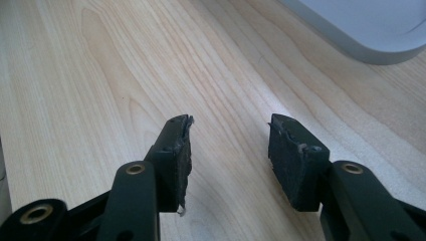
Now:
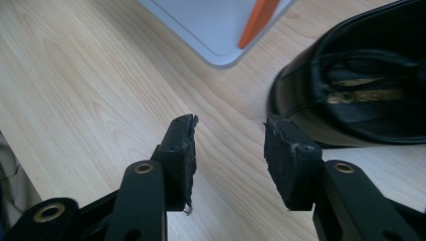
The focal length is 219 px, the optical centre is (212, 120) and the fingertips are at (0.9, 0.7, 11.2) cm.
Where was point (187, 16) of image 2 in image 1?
out of view
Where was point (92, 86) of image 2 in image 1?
[133, 74]
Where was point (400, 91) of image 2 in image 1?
out of view
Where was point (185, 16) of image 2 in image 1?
out of view
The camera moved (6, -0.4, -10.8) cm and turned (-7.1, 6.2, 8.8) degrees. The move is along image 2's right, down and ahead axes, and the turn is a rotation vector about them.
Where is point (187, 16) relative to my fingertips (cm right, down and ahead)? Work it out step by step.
In image 1: out of view, so can't triangulate
Estimated depth ≈ 23.7 cm
Right of the camera = (x - centre x) × depth / focal length = (187 - 212) × 23.7 / 219 = -2.7 cm
Down from the camera = (y - centre y) × depth / focal length = (16 - 120) × 23.7 / 219 = -11.3 cm
From the fingertips = (right, down, depth) - fingertips = (-2.7, -11.3, 23.7) - (0.9, 0.7, 11.2) = (-3.6, -12.0, 12.5) cm
Between the fingers? no
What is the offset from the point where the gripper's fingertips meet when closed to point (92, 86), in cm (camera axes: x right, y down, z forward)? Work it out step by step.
In image 1: (133, 74)
Lens distortion: small
With the camera's turn undone = (133, 74) rotated by (7.1, -6.2, -8.8) degrees = (93, 58)
Shift in y = 58 - 86 = -28 px
Pixels from centre = 58 - 120 = -62 px
Depth = (focal length × move down - pixels from centre × move ahead) / shift = (219 × (-0.4) - (-62) × (-10.8)) / (-28) = (-87.6 - 669.6) / (-28) = -757.2 / (-28) = 27.0 cm
Right of the camera = (x - centre x) × depth / focal length = (92 - 212) × 27.0 / 219 = -14.8 cm
Down from the camera = (y - centre y) × depth / focal length = (86 - 120) × 27.0 / 219 = -4.2 cm
From the fingertips = (right, down, depth) - fingertips = (-14.8, -4.2, 27.0) - (0.9, 0.7, 11.2) = (-15.7, -4.9, 15.8) cm
Between the fingers? no
